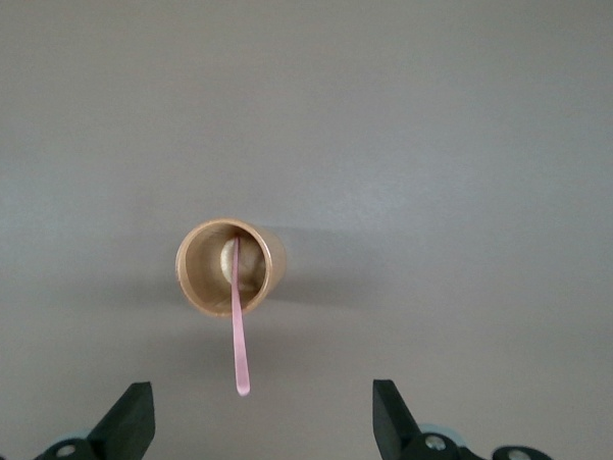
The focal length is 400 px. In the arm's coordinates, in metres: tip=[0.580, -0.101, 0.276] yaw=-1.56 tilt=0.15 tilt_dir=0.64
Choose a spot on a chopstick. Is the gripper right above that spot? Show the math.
Chopstick: pixel (238, 342)
Spot straight below the gripper: (298, 300)
Offset right in the picture ≈ -0.036 m
Offset up in the picture ≈ -0.010 m
Picture right, in the arm's axes = (cos(yaw), sin(yaw)) = (cos(-1.56), sin(-1.56)) = (0.011, -1.000)
Picture up, in the arm's axes = (-sin(yaw), cos(yaw)) = (1.000, 0.011)
Move = offset right × picture right + offset up × picture up = -0.036 × (0.011, -1.000) + (-0.010) × (1.000, 0.011) = (-0.010, 0.036) m
Target = tip + move = (0.580, -0.101) + (-0.010, 0.036) = (0.570, -0.065) m
Distance to move = √((-0.010)² + 0.036²) = 0.037 m
Lined up (within 0.02 m)? 0.037 ≥ 0.02, so no
